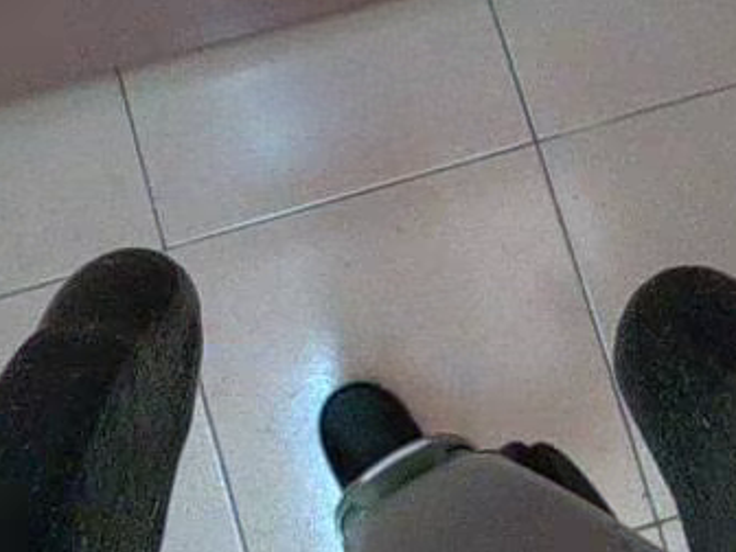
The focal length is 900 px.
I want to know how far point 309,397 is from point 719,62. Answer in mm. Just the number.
408
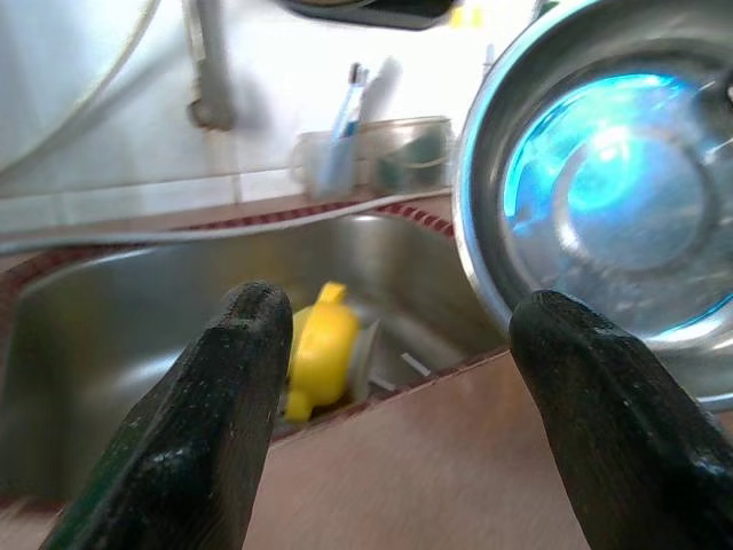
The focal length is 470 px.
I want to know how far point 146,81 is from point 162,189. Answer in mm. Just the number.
115
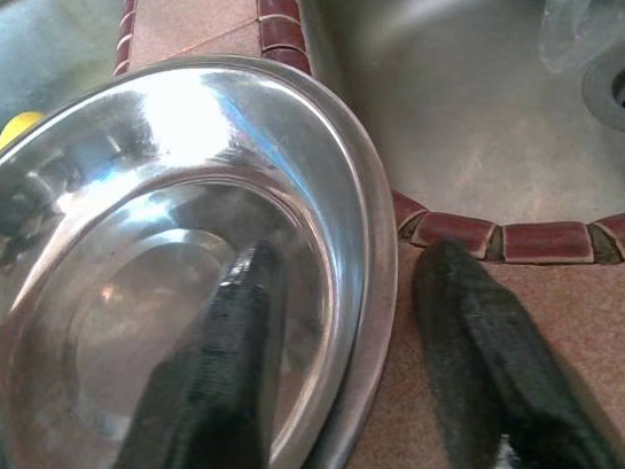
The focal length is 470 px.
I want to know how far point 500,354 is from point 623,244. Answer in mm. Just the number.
60
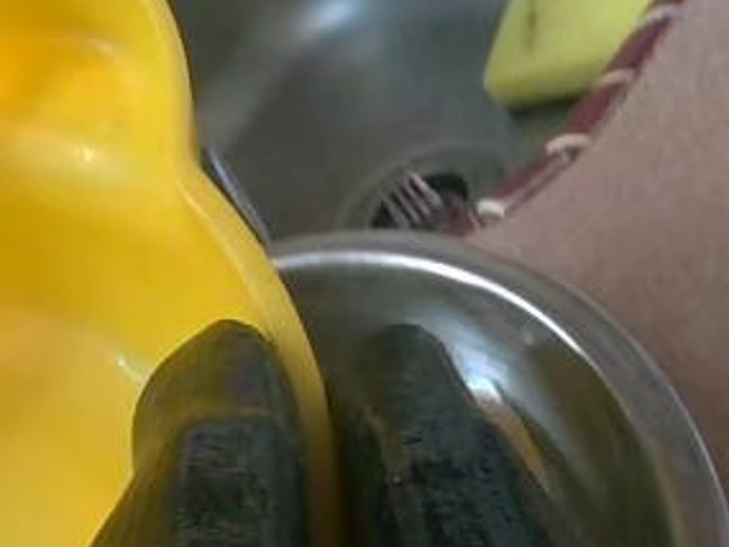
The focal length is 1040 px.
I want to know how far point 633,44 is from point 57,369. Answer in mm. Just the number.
140
